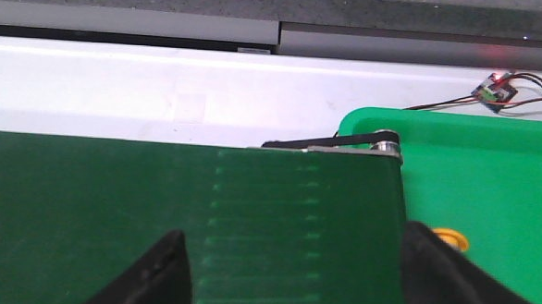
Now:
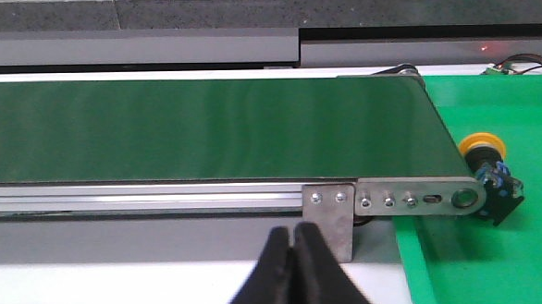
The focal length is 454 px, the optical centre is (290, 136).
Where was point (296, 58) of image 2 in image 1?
[275, 42]
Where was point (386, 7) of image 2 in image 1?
[382, 10]
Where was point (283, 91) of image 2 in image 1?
[246, 173]
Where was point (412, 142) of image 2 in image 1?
[370, 287]
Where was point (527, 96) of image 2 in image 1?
[513, 145]
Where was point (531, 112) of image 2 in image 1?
[512, 162]
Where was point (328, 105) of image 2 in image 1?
[292, 207]
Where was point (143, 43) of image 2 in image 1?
[96, 14]
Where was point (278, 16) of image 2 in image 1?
[255, 6]
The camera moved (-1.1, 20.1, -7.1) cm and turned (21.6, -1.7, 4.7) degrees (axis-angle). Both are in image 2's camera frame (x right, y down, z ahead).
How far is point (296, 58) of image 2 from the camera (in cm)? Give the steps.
Match in image 1: (275, 42)
Lens distortion: small
Without the rotation = (275, 42) rotated by (-21.6, 1.7, -4.7) degrees = (288, 216)
Shift in y = 216 - 58 = 158 px
Pixels from centre = 216 - 136 = 80 px
Depth = (focal length · move down - pixels from centre · move ahead) / shift = (454 · 20.1 - 80 · (-7.1)) / 158 = (9125.4 - (-568)) / 158 = 9693.4 / 158 = 61.4 cm
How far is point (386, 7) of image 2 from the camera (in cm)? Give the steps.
Match in image 1: (382, 10)
Lens distortion: small
Without the rotation = (382, 10) rotated by (-21.6, 1.7, -4.7) degrees = (389, 177)
Shift in y = 177 - 7 = 170 px
Pixels from centre = 177 - 136 = 41 px
Depth = (focal length · move down - pixels from centre · move ahead) / shift = (454 · 20.1 - 41 · (-7.1)) / 170 = (9125.4 - (-291.1)) / 170 = 9416.5 / 170 = 55.4 cm
